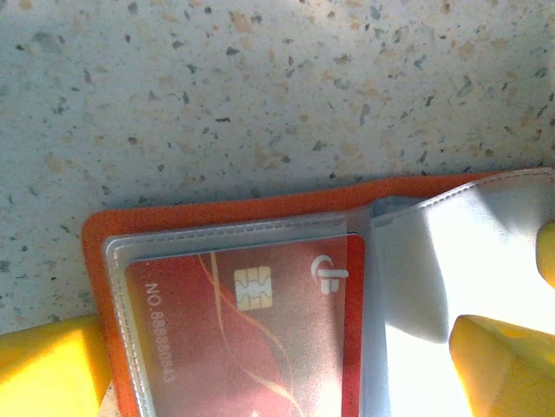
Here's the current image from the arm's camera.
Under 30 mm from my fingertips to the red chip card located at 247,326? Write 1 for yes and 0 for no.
1

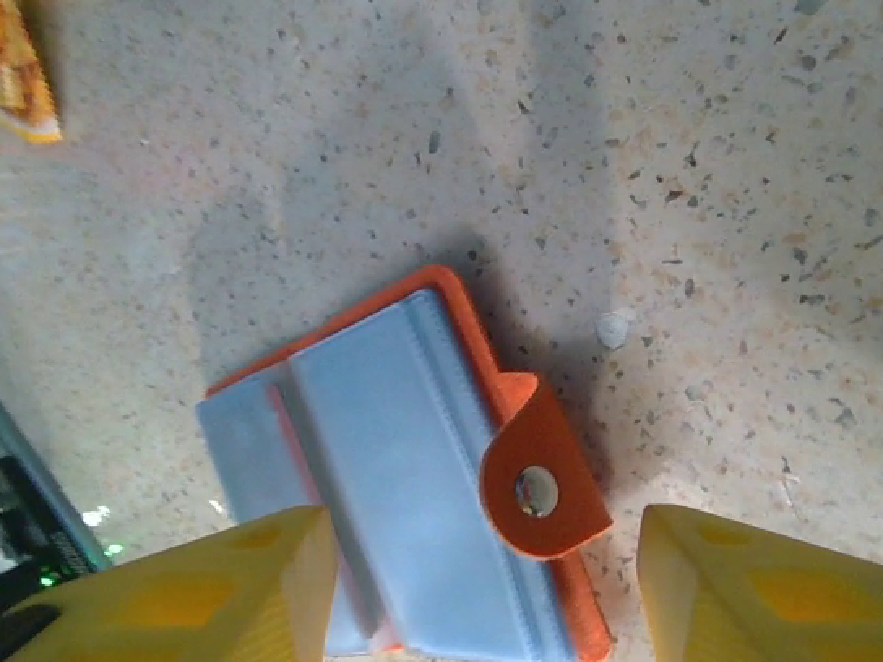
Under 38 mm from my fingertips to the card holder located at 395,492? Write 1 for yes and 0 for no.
0

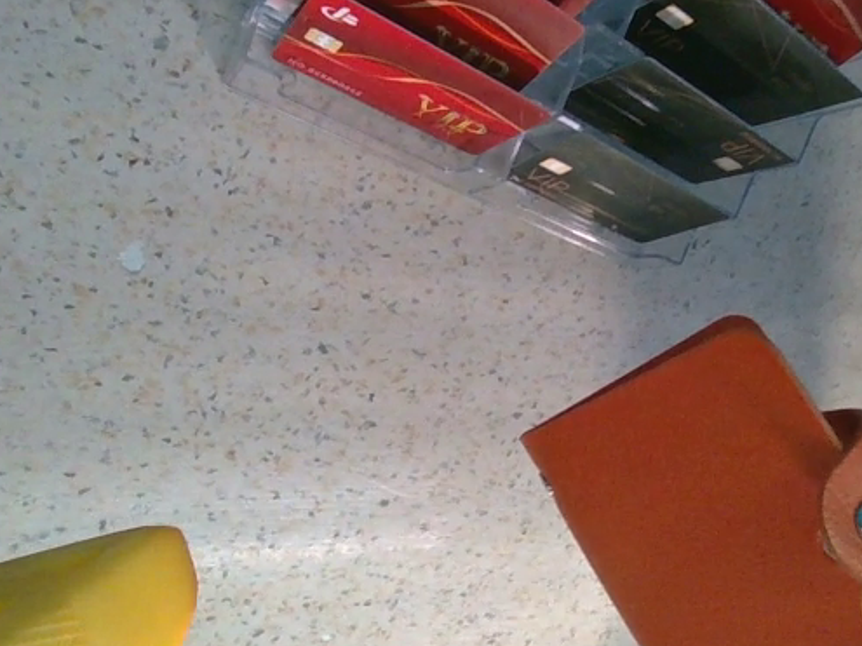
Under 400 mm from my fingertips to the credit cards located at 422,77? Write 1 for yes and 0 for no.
1

